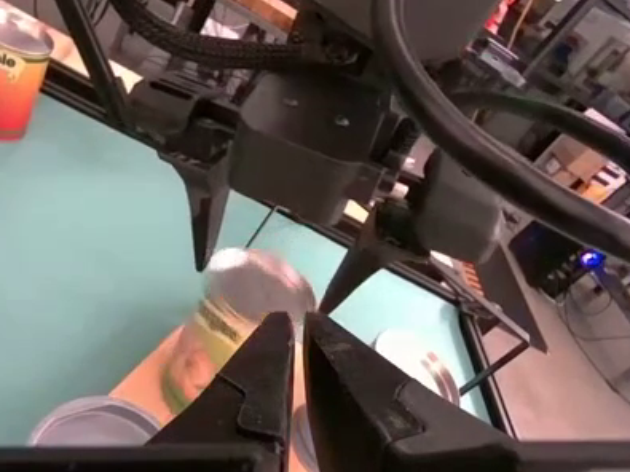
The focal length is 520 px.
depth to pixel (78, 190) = 47.4 cm
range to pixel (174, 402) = 32.7 cm
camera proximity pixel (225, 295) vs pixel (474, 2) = Pixel (474, 2)
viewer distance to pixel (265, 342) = 8.7 cm
